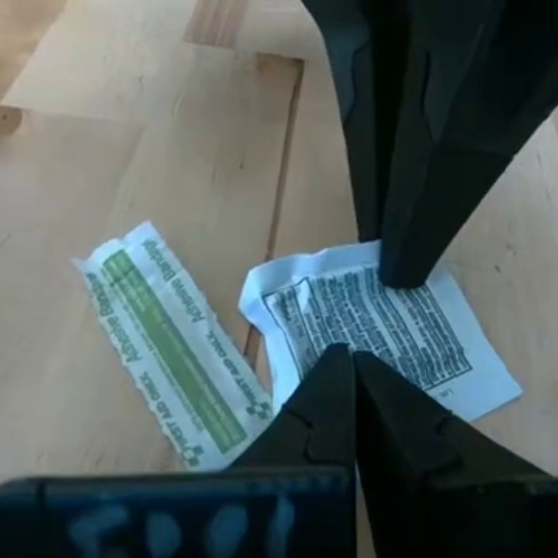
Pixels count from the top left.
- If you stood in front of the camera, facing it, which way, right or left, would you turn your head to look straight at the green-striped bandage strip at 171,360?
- right
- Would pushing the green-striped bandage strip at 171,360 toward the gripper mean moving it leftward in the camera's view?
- no
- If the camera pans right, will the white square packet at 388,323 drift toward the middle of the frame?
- yes
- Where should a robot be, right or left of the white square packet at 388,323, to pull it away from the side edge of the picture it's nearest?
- left
